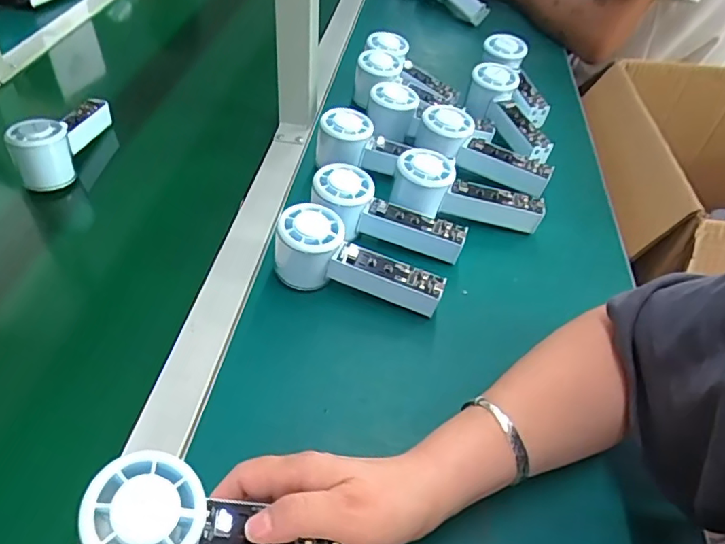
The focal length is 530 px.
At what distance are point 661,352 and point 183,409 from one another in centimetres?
32.5

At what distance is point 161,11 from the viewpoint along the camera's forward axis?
1.44 m

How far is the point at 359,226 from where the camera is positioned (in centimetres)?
51.7

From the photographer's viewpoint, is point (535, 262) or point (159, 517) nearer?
point (159, 517)

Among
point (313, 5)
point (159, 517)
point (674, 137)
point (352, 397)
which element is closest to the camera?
point (159, 517)

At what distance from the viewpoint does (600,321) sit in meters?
0.39

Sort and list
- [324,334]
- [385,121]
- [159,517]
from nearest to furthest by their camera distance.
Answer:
1. [159,517]
2. [324,334]
3. [385,121]

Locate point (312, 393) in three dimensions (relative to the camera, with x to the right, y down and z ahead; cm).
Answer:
(-3.9, 9.5, 41.0)

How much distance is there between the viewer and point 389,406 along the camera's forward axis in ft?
1.34

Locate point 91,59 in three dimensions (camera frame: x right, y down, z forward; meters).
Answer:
(-0.529, -0.414, 0.995)

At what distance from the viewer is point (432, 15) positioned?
968 mm

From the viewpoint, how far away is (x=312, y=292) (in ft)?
1.57

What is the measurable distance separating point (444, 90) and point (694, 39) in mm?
600

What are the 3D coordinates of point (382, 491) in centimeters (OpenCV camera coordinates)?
(1.0, 11.7, 28.3)

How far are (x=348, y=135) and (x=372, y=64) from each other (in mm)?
164

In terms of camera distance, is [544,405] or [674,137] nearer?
[544,405]

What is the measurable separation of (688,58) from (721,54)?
0.08 metres

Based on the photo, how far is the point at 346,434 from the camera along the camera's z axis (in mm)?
390

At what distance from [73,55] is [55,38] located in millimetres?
58

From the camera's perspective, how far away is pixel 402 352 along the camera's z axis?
0.45 meters

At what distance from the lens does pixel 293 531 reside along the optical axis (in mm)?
267

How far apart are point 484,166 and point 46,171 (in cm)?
47.1

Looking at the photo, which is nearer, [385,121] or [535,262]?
[535,262]
